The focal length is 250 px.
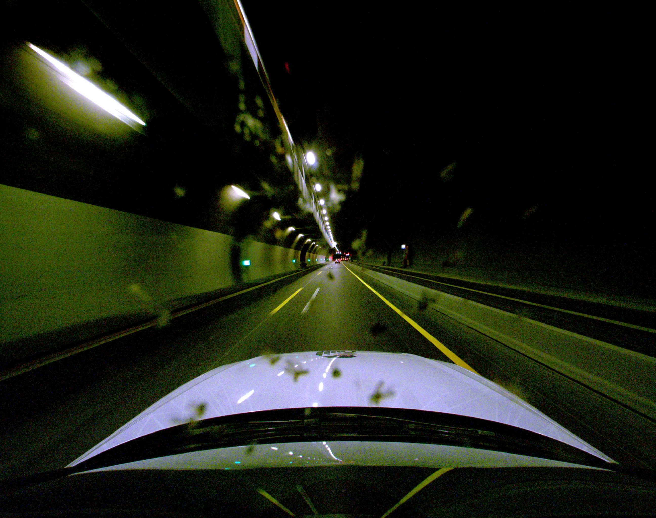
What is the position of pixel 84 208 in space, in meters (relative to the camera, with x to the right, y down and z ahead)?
(-6.25, -1.23, 6.18)

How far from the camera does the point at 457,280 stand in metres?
16.3

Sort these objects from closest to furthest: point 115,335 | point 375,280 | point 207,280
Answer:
point 115,335 → point 207,280 → point 375,280

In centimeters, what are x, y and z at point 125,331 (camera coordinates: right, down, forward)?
(-449, 159, 531)

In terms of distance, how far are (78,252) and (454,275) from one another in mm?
21100

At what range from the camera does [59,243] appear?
577cm

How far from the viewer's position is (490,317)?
4.60 m

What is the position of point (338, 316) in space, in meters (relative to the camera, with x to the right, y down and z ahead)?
(0.16, 1.54, 6.52)

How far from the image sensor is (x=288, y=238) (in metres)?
29.6

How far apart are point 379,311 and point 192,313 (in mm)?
5414

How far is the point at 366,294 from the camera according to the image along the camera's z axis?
1037cm

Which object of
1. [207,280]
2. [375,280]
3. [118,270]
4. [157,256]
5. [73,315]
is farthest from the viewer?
[375,280]

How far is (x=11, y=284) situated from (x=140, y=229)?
3.47m

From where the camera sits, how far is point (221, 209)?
12481 millimetres

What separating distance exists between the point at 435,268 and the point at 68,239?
996 inches

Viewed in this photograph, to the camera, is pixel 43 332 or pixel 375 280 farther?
pixel 375 280

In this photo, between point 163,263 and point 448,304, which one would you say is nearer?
point 448,304

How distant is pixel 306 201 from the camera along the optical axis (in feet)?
48.2

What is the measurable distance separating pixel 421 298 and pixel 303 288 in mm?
6511

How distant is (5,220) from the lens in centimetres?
480

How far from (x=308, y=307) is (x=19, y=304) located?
6.25 metres

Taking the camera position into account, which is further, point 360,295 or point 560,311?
point 360,295

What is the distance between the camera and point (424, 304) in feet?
26.0
